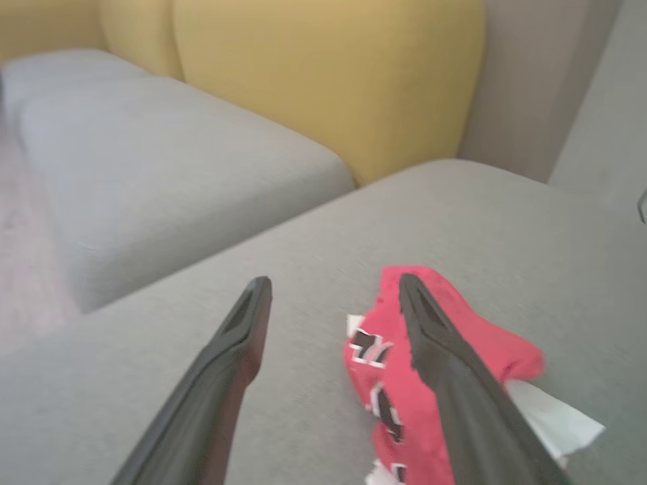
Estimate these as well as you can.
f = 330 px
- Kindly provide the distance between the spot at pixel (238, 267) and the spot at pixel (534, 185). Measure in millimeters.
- 528 mm
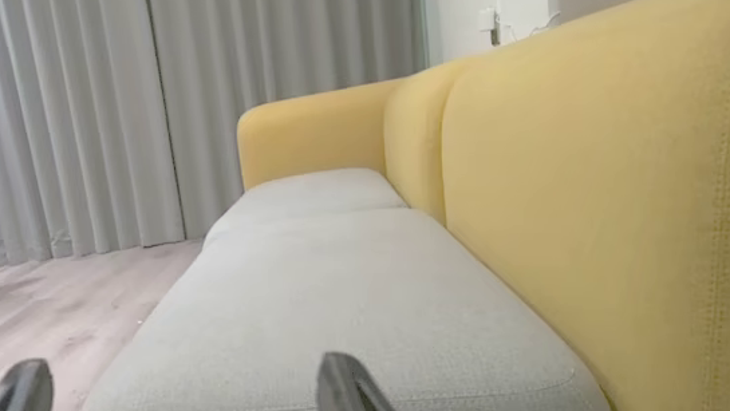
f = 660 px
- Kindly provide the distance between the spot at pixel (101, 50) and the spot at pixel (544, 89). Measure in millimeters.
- 3329 mm
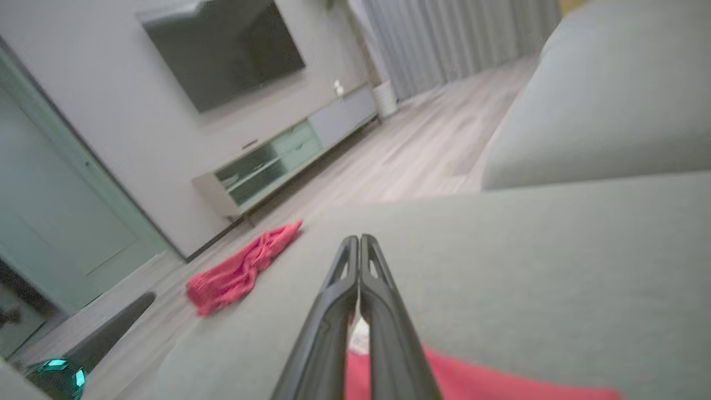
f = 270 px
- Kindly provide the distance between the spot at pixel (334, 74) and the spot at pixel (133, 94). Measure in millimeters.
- 2040 mm
